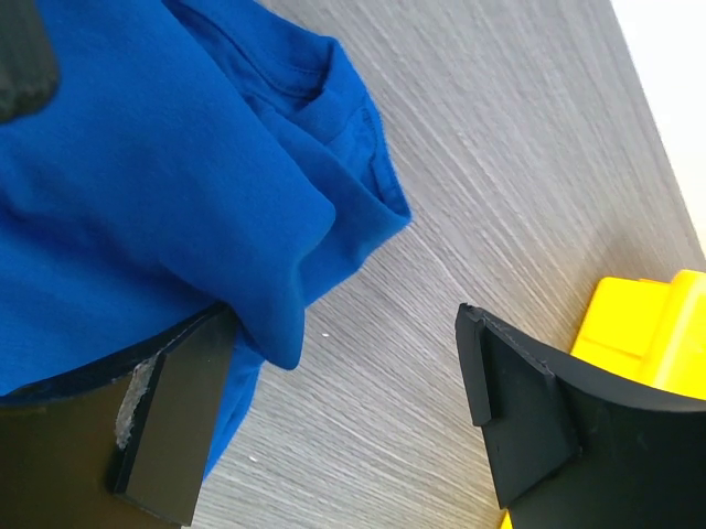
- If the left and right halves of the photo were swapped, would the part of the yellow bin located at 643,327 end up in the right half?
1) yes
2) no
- 2
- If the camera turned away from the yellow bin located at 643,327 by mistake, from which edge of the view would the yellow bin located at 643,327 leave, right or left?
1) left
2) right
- 2
